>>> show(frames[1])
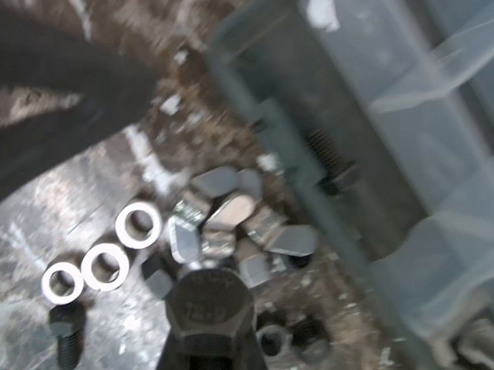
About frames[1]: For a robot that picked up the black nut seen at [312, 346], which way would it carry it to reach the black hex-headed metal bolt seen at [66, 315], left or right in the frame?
left
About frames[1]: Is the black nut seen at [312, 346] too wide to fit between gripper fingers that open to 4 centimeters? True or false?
false
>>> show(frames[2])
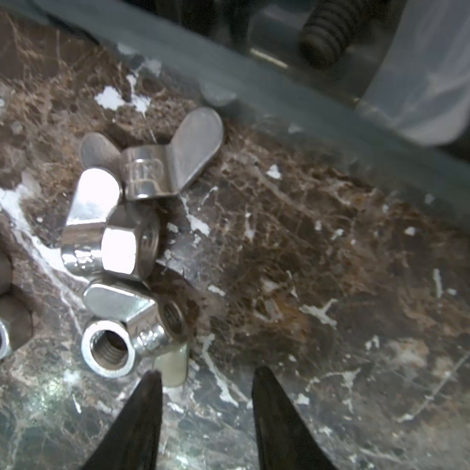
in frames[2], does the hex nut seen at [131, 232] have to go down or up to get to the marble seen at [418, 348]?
down
